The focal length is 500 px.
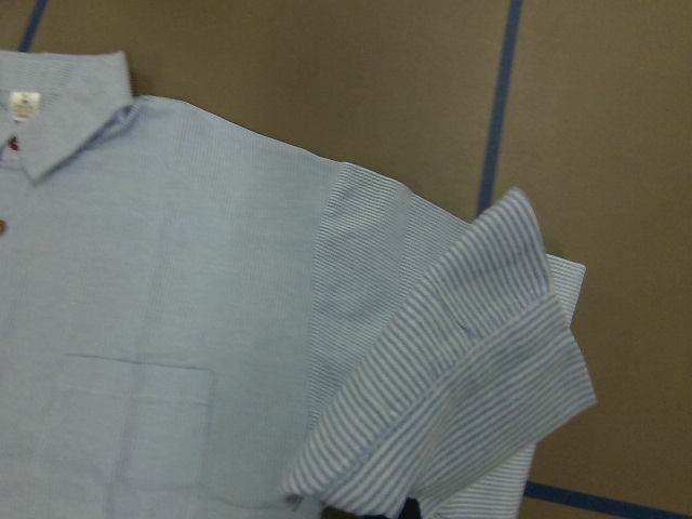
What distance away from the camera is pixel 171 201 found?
1.272 feet

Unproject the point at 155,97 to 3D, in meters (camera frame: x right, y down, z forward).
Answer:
(-0.157, -0.130, 0.407)

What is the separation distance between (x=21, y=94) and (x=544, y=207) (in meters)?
0.432

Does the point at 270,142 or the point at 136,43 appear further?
the point at 136,43

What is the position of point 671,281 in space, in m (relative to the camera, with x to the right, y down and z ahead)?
(0.230, 0.017, 0.354)

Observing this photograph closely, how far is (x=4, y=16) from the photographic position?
43.5 cm

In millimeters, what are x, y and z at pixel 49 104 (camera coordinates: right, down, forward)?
(-246, -127, 411)

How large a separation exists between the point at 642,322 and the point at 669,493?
0.111 m

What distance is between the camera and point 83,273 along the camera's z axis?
14.87 inches

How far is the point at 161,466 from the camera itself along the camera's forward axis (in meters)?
0.344

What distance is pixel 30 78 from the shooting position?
41.8cm

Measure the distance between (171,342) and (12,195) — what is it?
179 mm

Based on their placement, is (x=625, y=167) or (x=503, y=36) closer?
(x=625, y=167)

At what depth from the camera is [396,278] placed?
365 mm

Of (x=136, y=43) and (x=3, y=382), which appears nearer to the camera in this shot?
(x=3, y=382)

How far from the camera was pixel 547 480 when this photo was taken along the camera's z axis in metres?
0.330

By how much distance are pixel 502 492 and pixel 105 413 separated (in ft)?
0.898

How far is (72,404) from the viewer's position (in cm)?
35.6

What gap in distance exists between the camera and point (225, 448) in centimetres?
34.3

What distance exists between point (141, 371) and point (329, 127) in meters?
0.231

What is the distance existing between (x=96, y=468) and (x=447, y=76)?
389mm
